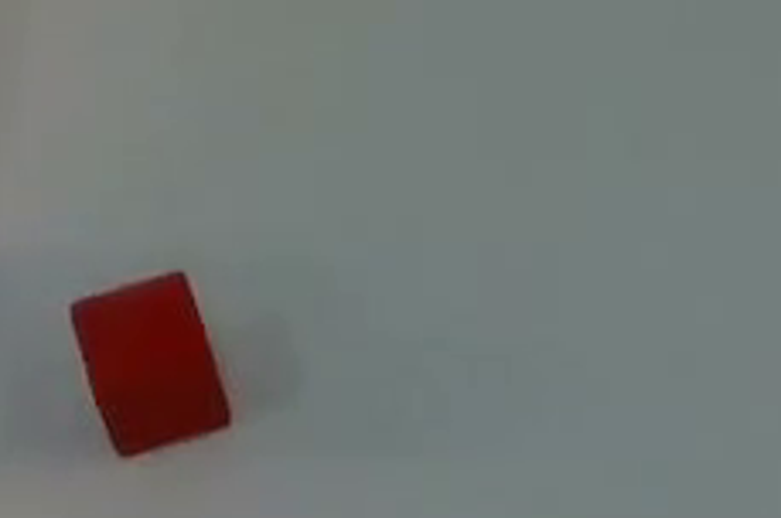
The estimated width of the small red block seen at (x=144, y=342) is 2.8 centimetres.
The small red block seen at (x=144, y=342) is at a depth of 49.8 centimetres.
